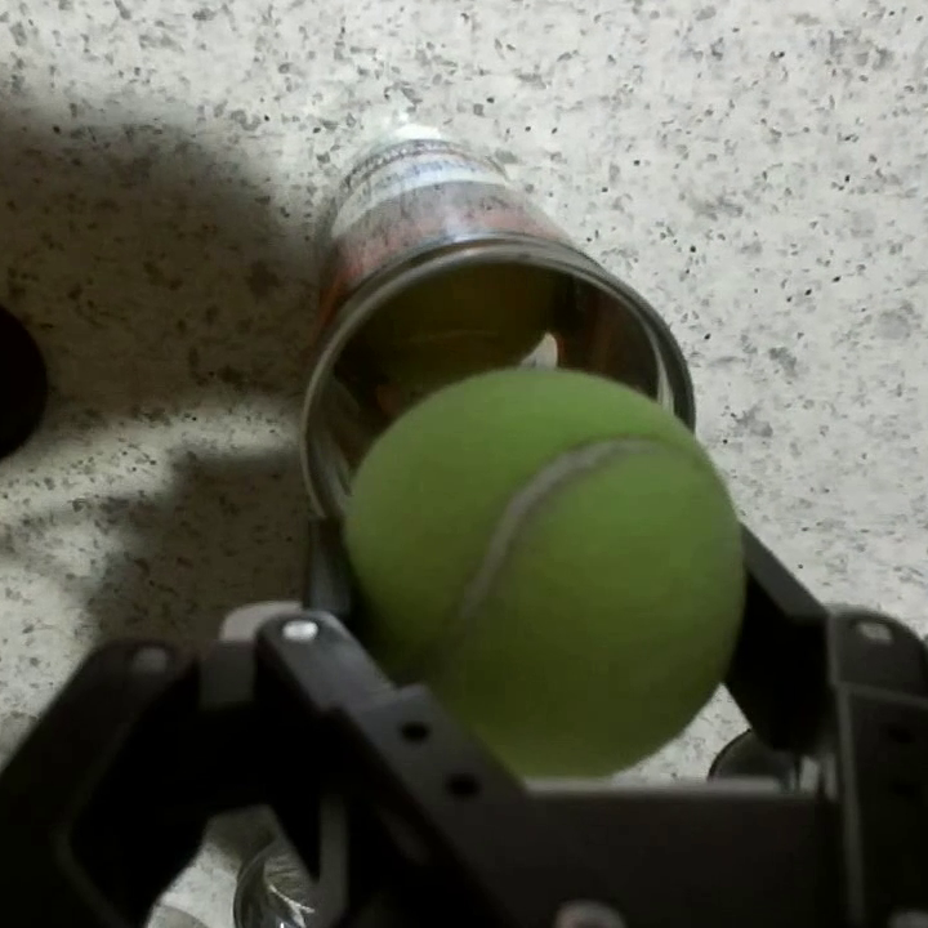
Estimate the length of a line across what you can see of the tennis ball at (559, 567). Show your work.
Actual size ≈ 6.3 cm
Edges: (385, 431), (714, 688)
Size in pixels = √((714 − 385)² + (688 − 431)²) = 417 px
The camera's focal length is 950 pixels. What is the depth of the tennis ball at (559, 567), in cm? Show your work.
Distance from the camera = focal length × actual size ÷ size in pixels = 950 × 6.3 ÷ 417 = 14.4 cm
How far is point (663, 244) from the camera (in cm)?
38.9
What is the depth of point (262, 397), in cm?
41.5
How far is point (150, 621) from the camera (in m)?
0.46
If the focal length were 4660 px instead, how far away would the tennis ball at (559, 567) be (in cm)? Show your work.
Distance from the camera = focal length × actual size ÷ size in pixels = 4660 × 6.3 ÷ 417 = 70.4 cm
